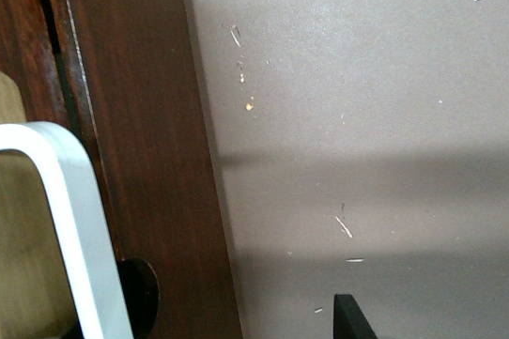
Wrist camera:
Determine the displacement, expressed in the gripper frame, that brings the fingertips to the white handle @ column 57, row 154. In cm, please. left 4.3 centimetres, up 7.1 centimetres, back 5.8 centimetres
